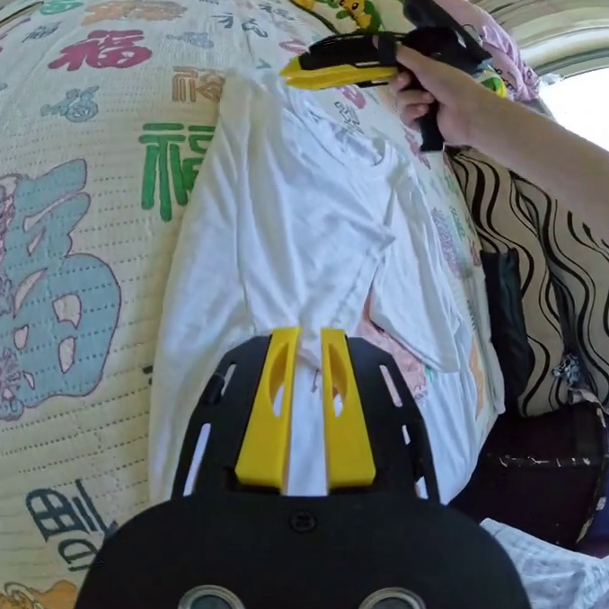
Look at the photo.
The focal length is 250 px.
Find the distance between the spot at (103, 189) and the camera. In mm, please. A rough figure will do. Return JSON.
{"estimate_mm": 134}
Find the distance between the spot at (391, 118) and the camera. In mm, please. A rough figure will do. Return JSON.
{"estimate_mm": 494}
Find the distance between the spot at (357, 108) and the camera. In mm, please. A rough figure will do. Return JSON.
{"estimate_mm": 383}
